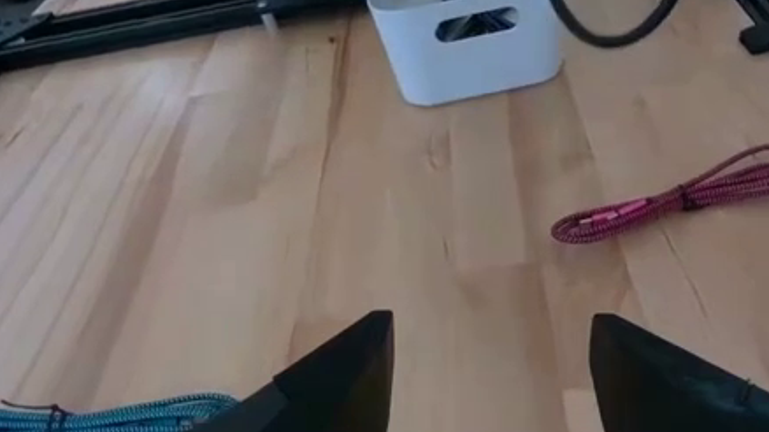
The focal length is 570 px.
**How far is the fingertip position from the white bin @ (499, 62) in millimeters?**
341

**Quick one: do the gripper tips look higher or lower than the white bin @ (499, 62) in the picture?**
lower

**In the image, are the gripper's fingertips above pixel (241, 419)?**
yes

